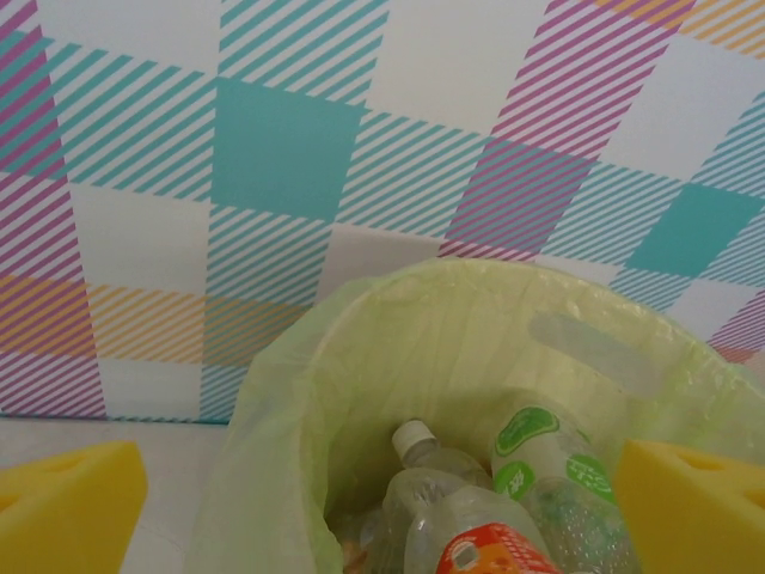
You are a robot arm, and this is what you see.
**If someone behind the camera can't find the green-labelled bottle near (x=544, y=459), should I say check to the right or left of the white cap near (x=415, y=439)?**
Right

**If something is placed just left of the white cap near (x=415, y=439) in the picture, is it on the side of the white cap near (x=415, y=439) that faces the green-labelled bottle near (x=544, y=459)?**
No

